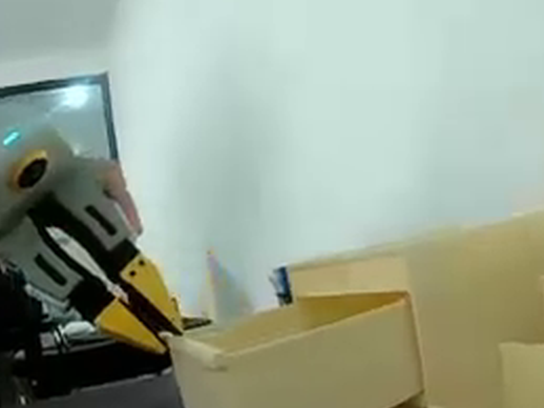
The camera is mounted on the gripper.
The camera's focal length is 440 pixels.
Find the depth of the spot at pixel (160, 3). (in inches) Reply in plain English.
The camera is separated from the spot at pixel (160, 3) by 57 in.
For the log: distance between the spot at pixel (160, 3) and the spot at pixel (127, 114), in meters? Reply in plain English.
The actual distance between the spot at pixel (160, 3) and the spot at pixel (127, 114) is close to 0.88 m.
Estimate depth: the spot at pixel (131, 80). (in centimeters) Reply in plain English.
The spot at pixel (131, 80) appears at a camera distance of 201 cm.
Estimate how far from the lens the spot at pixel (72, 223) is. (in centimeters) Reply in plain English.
Along the camera's viewing axis, the spot at pixel (72, 223) is 27 cm out.
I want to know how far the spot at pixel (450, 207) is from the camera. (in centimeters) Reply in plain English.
The depth of the spot at pixel (450, 207) is 52 cm.
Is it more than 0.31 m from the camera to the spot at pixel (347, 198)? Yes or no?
yes
